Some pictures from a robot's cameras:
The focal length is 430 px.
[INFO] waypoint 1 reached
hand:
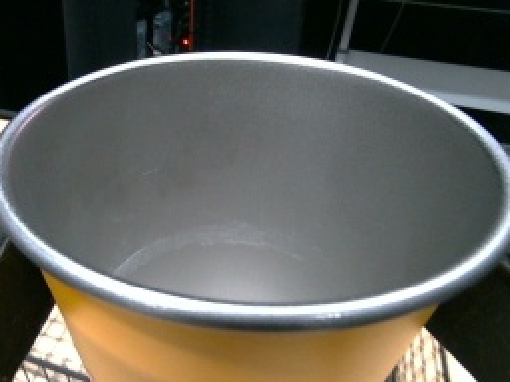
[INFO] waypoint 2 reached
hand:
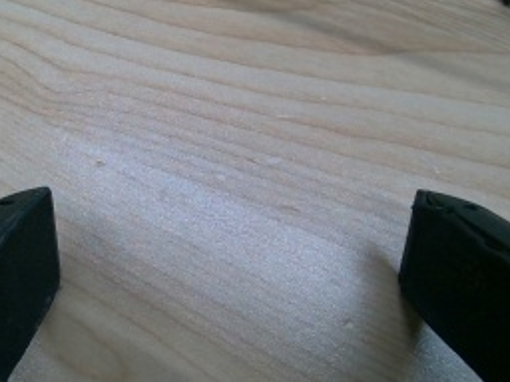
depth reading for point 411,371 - 0.10 meters
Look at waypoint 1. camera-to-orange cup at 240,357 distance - 0.05 meters
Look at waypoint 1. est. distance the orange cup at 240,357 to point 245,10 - 1.77 meters
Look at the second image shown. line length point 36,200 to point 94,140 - 0.04 meters
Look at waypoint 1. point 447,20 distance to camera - 1.78 meters
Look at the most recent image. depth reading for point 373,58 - 0.14 meters
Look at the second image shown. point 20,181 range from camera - 0.11 meters
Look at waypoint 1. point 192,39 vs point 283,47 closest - Point 283,47
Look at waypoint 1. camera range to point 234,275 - 0.13 meters
